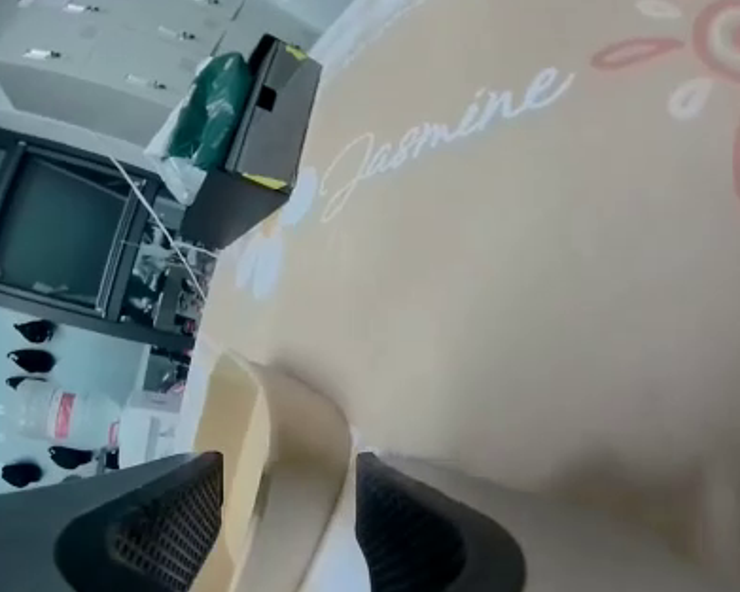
the point at <193, 180> compared to the point at <421, 267>, nearer:
The point at <421, 267>.
Euclidean distance the point at <239, 48> to the point at <148, 80>:
0.517 m.
the point at <214, 120> or the point at <50, 364> farther away:
The point at <50, 364>.
depth to the point at <167, 409>:
1.063 m.
the point at <239, 48>/the point at <148, 80> farther from lens:
The point at <239, 48>.
